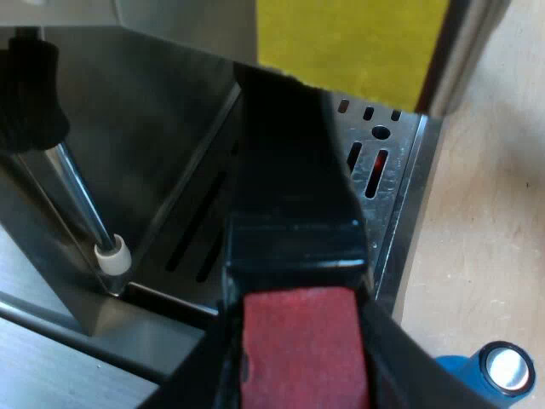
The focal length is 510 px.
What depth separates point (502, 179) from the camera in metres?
0.363

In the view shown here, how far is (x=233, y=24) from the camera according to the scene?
0.077 meters

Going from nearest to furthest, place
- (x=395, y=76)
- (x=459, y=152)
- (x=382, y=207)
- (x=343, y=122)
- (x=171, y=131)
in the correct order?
(x=395, y=76) < (x=171, y=131) < (x=382, y=207) < (x=343, y=122) < (x=459, y=152)

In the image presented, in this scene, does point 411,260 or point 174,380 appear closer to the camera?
point 174,380

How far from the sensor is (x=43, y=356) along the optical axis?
22.8cm

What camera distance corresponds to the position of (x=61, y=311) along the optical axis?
22.7 cm

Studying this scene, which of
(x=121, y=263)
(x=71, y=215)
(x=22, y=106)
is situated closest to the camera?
(x=22, y=106)

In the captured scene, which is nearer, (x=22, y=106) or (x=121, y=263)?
(x=22, y=106)

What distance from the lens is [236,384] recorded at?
0.081 m

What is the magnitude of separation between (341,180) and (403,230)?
17.9 centimetres

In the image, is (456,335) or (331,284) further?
(456,335)

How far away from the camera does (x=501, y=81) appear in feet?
1.380

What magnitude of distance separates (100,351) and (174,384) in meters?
0.176

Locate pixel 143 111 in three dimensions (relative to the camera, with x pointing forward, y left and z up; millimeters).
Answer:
(220, 58, 45)

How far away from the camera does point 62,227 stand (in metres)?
0.192

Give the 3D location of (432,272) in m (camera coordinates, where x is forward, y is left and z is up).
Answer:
(0.319, -0.094, -0.034)

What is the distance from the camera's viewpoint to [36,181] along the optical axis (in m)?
0.169

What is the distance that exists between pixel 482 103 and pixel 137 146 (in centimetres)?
29.0

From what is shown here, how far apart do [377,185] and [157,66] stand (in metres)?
0.132

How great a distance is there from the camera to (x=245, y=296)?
88mm

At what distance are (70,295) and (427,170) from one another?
197 mm

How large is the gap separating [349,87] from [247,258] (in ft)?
0.107

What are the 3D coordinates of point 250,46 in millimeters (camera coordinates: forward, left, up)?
(78, 4, 26)
